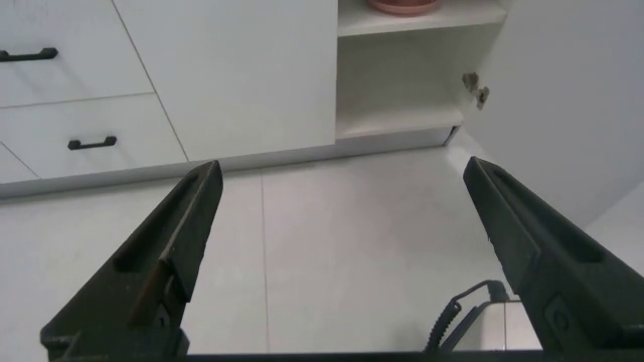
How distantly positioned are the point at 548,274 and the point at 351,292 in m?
0.699

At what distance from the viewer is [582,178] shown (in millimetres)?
619

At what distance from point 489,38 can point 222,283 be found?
2.735ft

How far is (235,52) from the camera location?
64.5cm

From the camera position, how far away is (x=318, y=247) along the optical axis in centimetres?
81.6

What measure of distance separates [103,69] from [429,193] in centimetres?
80.6

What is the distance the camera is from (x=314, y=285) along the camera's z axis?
75.9 centimetres

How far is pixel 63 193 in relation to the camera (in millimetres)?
929

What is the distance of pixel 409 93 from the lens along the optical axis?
982 millimetres

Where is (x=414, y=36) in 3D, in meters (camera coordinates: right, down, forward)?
(0.314, -0.504, 1.109)

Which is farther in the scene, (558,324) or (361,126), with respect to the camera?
(361,126)

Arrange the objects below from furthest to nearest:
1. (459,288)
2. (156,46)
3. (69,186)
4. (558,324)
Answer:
(69,186)
(459,288)
(156,46)
(558,324)

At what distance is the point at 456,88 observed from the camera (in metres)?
0.925

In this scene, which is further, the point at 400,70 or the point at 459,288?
the point at 400,70

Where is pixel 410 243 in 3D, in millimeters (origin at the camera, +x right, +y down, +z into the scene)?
(221, 141, 819)

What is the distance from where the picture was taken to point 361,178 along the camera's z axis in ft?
3.097

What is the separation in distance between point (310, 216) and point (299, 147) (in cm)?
18.3

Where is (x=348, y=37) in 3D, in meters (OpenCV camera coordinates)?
(0.100, -0.526, 1.170)

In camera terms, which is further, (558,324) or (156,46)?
(156,46)

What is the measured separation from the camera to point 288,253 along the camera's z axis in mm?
806

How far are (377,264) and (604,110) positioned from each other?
1.705 ft

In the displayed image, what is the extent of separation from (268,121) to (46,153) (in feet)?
1.715

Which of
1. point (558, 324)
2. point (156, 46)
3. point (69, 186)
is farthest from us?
point (69, 186)
